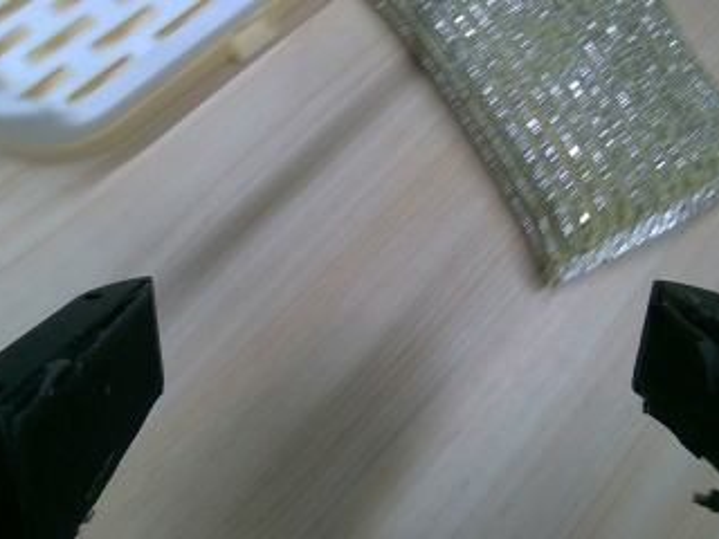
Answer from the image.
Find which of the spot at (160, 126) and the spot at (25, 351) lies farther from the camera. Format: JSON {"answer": "spot at (160, 126)"}
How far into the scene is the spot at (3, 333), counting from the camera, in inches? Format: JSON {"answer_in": 5.2}
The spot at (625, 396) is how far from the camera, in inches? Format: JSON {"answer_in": 6.1}
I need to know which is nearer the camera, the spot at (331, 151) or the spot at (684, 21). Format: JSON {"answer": "spot at (331, 151)"}
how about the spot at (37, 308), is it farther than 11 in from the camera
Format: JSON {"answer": false}
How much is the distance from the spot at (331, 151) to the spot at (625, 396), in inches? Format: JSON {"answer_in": 4.8}
